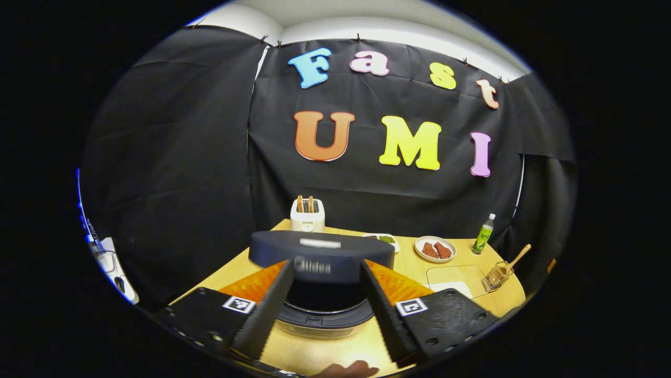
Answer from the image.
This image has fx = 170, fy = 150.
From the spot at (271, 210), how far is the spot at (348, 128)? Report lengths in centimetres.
68.8
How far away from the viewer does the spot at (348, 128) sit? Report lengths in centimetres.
80.9
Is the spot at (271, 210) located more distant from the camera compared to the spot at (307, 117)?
Yes
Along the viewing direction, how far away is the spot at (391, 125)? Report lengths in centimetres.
78.4
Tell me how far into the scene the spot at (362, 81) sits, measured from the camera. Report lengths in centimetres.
72.5
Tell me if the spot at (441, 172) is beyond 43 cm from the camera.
Yes
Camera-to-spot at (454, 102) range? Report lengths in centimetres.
66.0
